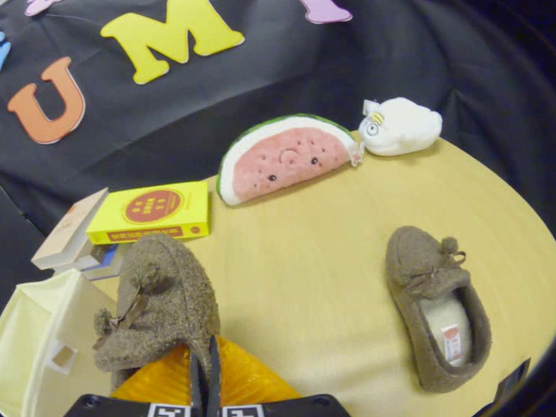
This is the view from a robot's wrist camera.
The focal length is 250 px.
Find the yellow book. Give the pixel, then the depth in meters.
153,213, 0.47m
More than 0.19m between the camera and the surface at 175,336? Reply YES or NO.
NO.
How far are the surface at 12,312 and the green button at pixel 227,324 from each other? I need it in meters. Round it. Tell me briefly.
I don't see a green button.
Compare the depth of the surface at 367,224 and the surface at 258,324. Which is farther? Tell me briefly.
Probably the surface at 367,224.
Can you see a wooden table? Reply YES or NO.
YES.
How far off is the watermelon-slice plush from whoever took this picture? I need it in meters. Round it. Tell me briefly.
The watermelon-slice plush sits about 0.49m away.
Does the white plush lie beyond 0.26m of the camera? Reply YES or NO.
YES.
